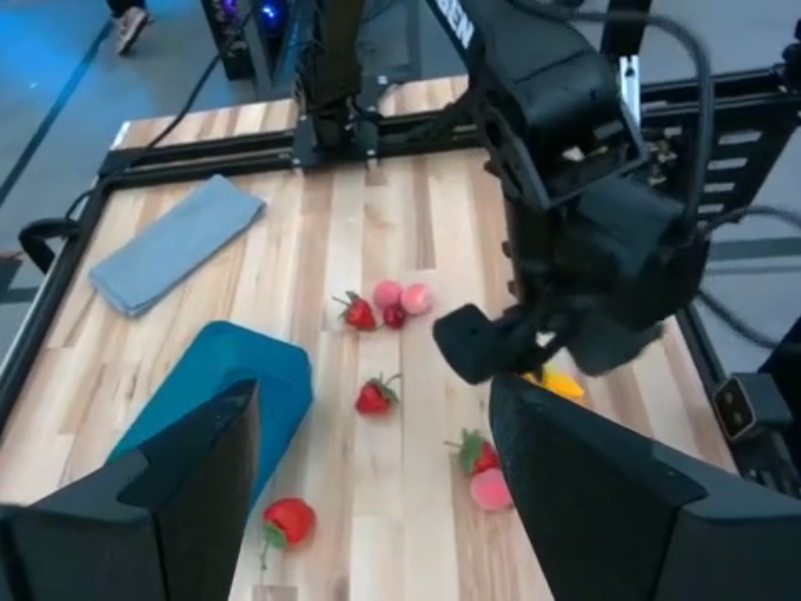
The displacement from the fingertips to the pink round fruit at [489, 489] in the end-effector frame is 12.8cm to the right, 24.3cm down and 27.4cm forward.
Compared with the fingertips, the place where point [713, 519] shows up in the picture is lower.
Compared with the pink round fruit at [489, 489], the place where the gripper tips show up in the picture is higher.
